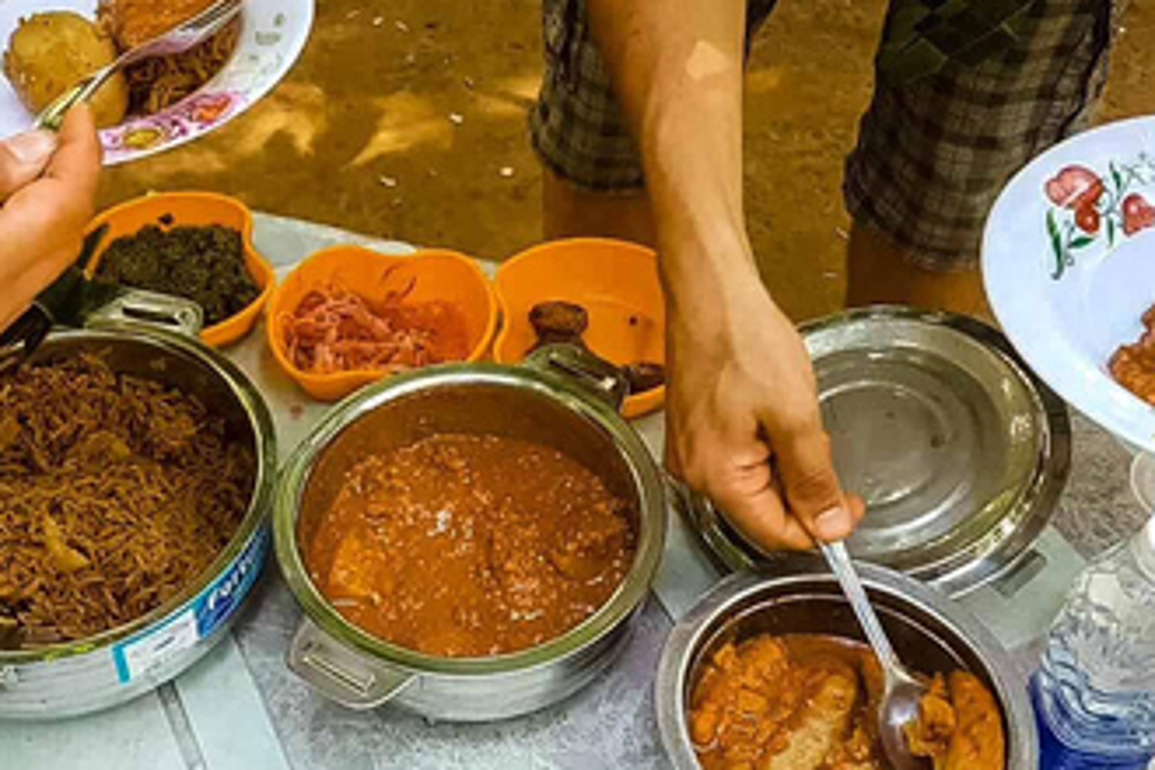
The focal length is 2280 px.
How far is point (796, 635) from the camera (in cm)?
114.1
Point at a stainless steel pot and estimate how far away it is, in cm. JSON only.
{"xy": [110, 649], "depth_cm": 107.7}
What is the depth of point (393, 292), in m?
1.40
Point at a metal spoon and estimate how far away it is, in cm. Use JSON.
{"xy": [897, 698], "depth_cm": 108.9}
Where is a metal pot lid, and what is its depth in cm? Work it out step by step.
Pixel: (929, 446)
Edge pixels: (824, 414), (1062, 481)
Apparent size = √((1062 − 824)² + (481 − 414)²) = 247 px
Physical size ≈ 13.3 cm
Depth = focal length × physical size ÷ apparent size = 2280 × 13.3 ÷ 247 = 122.8 cm
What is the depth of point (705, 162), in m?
1.16
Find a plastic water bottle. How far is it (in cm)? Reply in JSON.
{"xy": [1121, 666], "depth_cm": 105.2}
